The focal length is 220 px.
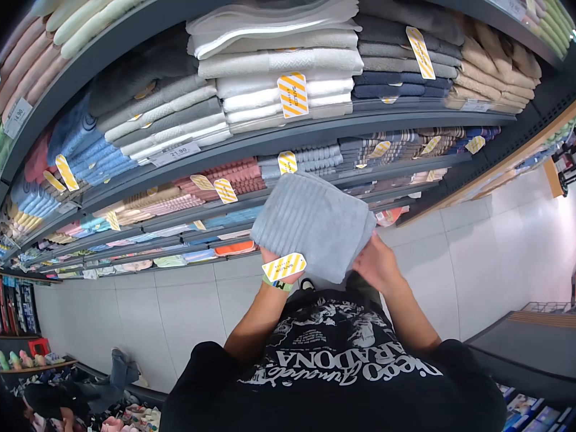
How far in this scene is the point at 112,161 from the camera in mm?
329

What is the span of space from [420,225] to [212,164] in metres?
1.463

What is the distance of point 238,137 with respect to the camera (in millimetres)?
360

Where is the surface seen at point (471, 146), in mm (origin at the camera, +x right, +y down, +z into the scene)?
(550, -213, 471)

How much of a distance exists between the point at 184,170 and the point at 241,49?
0.276m

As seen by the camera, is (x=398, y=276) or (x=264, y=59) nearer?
(x=264, y=59)

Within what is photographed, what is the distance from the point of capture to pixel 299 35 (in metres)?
0.196

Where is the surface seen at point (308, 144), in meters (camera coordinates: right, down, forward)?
(0.044, -0.157, 0.467)

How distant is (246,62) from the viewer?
0.213 meters

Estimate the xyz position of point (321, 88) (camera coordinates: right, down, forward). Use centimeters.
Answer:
(4.7, -18.7, 28.4)

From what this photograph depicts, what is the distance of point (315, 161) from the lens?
486 mm

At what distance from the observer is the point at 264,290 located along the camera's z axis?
1.419ft

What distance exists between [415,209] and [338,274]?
98.8 cm

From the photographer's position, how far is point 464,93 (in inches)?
10.82

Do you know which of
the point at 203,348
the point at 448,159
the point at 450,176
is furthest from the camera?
the point at 450,176

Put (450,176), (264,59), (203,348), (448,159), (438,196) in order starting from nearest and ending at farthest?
(264,59) → (203,348) → (448,159) → (450,176) → (438,196)

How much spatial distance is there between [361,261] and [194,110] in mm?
430

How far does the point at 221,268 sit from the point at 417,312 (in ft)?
4.351

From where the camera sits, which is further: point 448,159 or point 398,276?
point 448,159

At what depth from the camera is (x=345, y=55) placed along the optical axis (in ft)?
0.722

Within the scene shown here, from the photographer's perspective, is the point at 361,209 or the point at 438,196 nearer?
the point at 361,209

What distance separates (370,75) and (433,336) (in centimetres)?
48.5

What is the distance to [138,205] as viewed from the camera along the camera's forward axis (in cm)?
49.5
